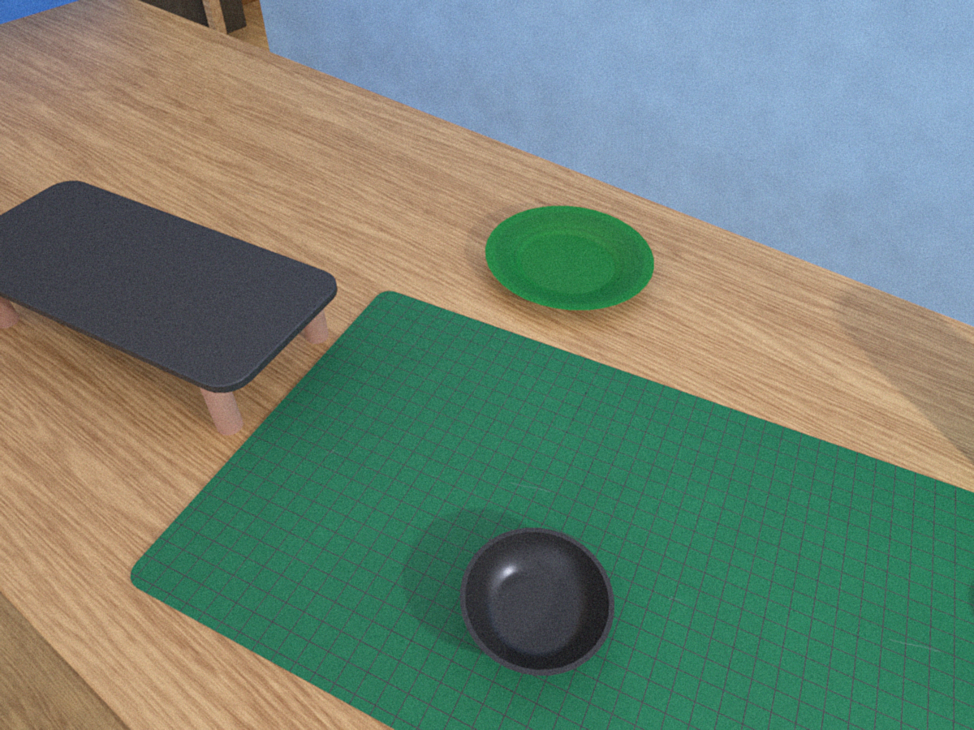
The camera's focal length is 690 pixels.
I'm trying to figure out if the plate at pixel 569,258 or the bowl at pixel 536,601 is closer to the camera. Which?
bowl

I'm trying to figure out if pixel 558,539 or pixel 481,125 is closer to the camera. Which?
pixel 558,539

I'm trying to figure out if pixel 33,314 or pixel 832,481 is closer to the camera. Which?
pixel 832,481

I'm trying to figure out if pixel 499,623 or pixel 15,312 is closer to the camera. Which?
pixel 499,623

Estimate the distance between the camera and pixel 536,275. Use inches. Number only.
24.4

What's the distance between pixel 33,314 and the bowl at pixel 536,601? Use inches. Number only.
18.6

